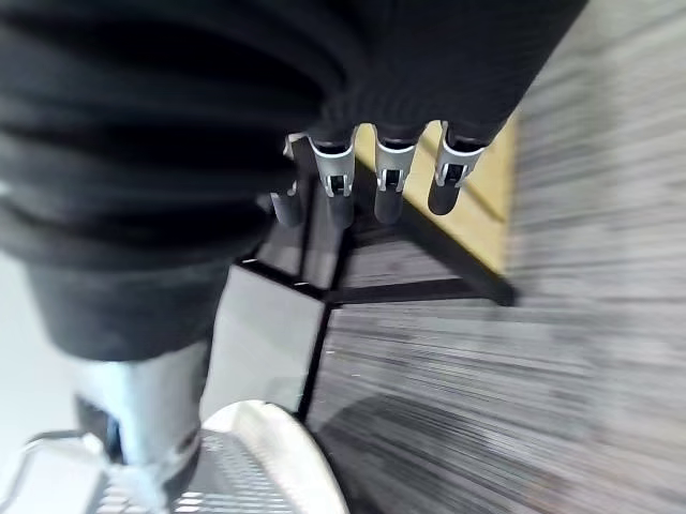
Q1. Is the distance from the camera to the spot at pixel (x=683, y=298) smaller than the distance from the camera to the spot at pixel (x=547, y=316)? Return a boolean.
A1. True

Q2. Range to the spot at pixel (x=477, y=63)?
A2. 0.071 m.

Q3. how far past the spot at pixel (x=581, y=102) is the spot at pixel (x=336, y=314), depth-wise
A3. 0.285 m.

Q4. Check which of the spot at pixel (x=669, y=350) and the spot at pixel (x=577, y=174) is farther from the camera.
A4. The spot at pixel (x=577, y=174).

